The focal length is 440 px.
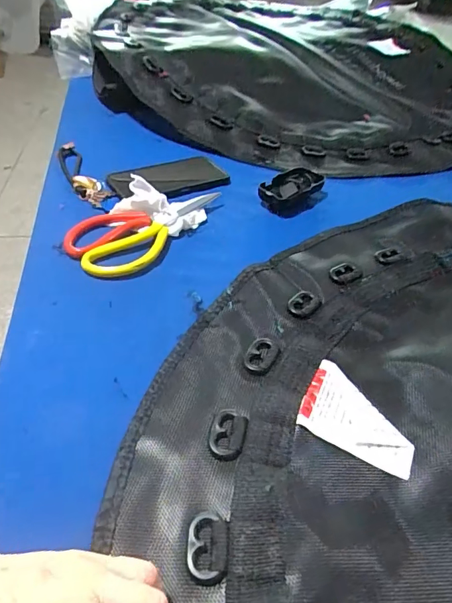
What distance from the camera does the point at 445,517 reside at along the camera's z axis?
0.306m

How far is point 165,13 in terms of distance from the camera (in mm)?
1028

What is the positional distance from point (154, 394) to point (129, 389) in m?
0.022

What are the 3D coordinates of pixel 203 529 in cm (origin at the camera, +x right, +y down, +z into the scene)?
(-1.5, 14.9, 28.7)

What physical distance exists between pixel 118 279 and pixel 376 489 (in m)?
0.314

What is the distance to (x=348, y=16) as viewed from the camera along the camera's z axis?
1.226m

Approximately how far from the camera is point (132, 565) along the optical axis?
9.41 inches

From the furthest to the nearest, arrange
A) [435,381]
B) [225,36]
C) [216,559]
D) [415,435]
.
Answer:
[225,36] > [435,381] > [415,435] > [216,559]

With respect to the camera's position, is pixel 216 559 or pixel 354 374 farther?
pixel 354 374

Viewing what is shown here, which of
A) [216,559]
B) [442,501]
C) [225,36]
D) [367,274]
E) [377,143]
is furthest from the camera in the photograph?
[225,36]

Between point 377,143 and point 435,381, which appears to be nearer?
point 435,381

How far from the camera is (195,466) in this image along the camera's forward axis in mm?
320

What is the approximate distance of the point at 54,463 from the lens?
32.0 cm

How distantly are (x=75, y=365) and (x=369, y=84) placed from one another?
0.957m

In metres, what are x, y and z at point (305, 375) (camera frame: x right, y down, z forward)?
(0.071, 0.066, 0.388)

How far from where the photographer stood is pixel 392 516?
1.009 feet

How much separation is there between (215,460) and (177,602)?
0.090 m

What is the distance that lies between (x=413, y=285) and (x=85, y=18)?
42.30 inches

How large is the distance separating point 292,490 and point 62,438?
17.6cm

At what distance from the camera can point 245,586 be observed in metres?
0.267

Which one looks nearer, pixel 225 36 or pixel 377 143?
pixel 377 143

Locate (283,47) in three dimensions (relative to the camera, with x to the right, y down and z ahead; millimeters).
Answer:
(141, -618, 1062)

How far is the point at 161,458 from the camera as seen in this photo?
0.324 m
